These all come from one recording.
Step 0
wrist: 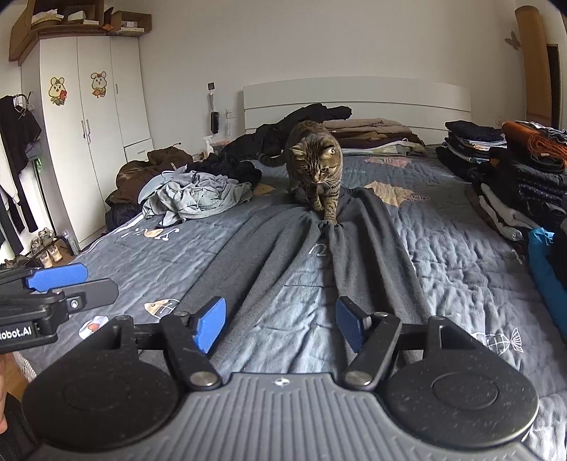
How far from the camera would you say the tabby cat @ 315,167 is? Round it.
The distance from the camera to the tabby cat @ 315,167 comes out to 61 cm.

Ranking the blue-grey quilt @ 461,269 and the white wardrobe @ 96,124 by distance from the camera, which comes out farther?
Between the blue-grey quilt @ 461,269 and the white wardrobe @ 96,124, the object deeper in the scene is the white wardrobe.

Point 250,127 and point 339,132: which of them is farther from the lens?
Given point 250,127 and point 339,132, the farther one from the lens is point 250,127.

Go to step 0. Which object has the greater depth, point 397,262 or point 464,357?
Out of point 397,262 and point 464,357, the one further from the camera is point 397,262.

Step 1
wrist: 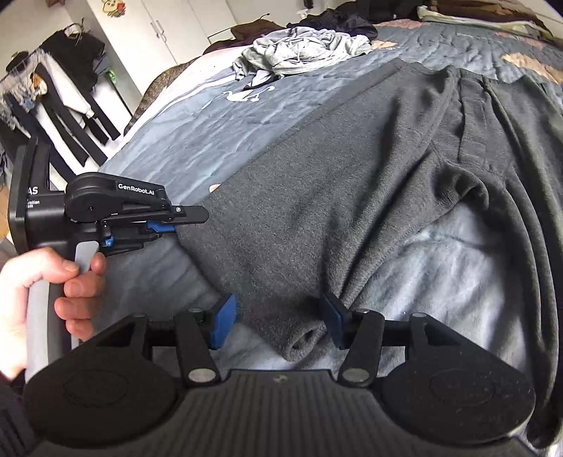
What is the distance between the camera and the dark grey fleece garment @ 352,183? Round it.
Seen from the camera, the dark grey fleece garment @ 352,183 lies at a depth of 22 cm.

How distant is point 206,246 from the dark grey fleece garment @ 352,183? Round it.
The distance of the dark grey fleece garment @ 352,183 from point 206,246 is about 14 cm.

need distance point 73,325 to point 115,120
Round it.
The direct distance between point 73,325 and point 115,120 works out to 216 cm.

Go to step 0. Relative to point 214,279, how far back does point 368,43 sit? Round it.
Subtracting the depth of point 214,279 from that of point 368,43 gives 89 cm.

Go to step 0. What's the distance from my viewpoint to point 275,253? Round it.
The distance between the lens and point 275,253 is 56 cm.

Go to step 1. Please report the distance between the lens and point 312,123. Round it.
From where the picture was taken, point 312,123 is about 31 cm away.

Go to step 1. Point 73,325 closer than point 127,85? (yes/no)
Yes.

